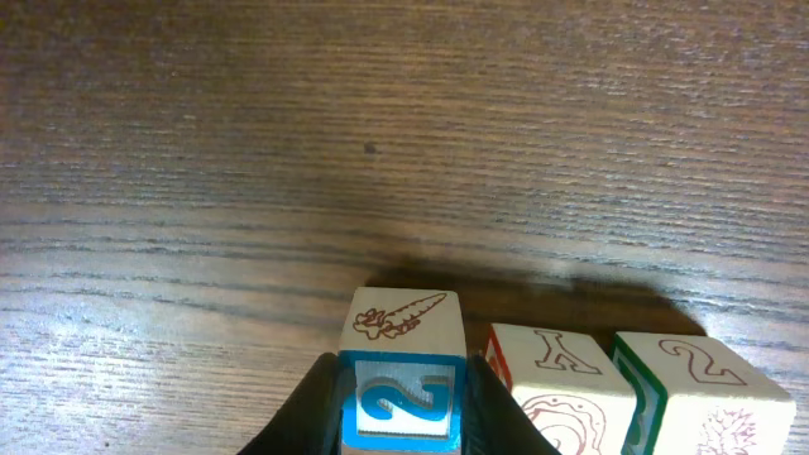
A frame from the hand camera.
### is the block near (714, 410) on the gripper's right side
Yep.

